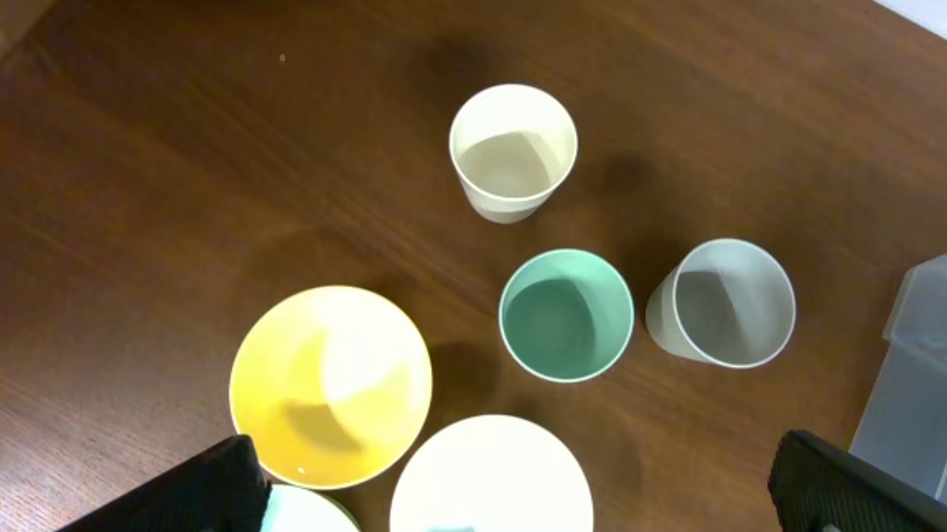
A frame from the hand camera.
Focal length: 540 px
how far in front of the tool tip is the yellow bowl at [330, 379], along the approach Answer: The yellow bowl at [330, 379] is 0.225 m ahead.
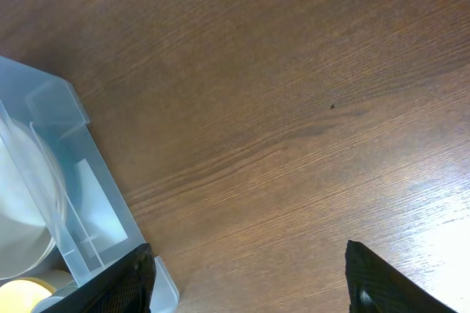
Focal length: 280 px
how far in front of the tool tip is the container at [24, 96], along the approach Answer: The container at [24, 96] is 0.218 m ahead.
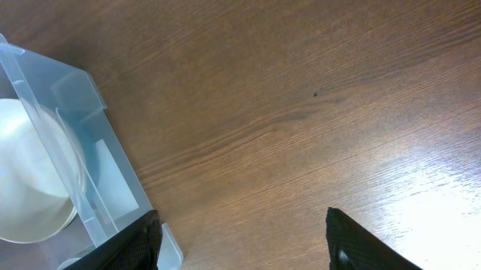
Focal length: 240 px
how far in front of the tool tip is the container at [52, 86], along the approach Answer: The container at [52, 86] is 0.223 m ahead.
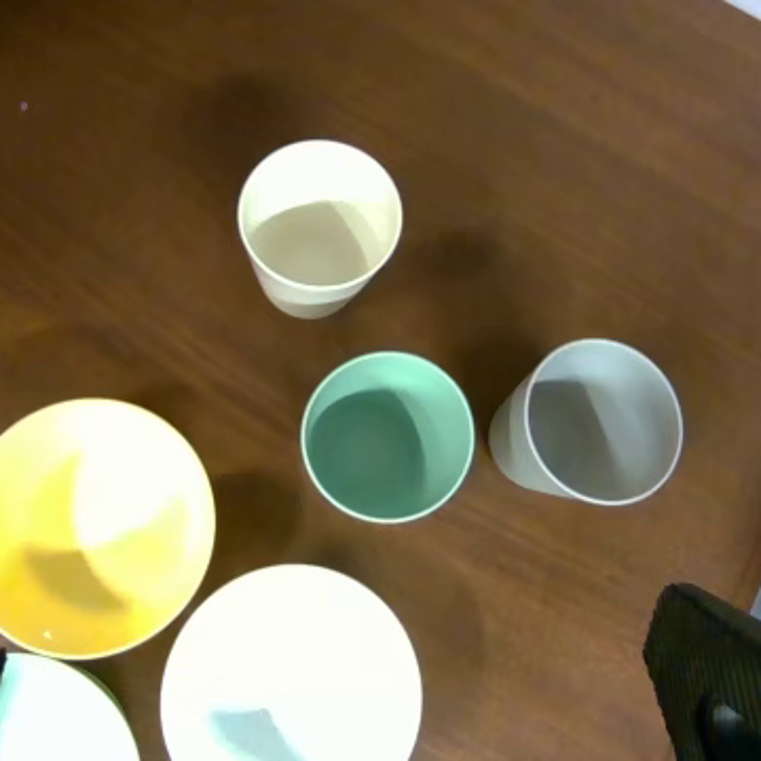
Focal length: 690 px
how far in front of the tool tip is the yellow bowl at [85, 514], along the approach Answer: The yellow bowl at [85, 514] is 0.227 m ahead.
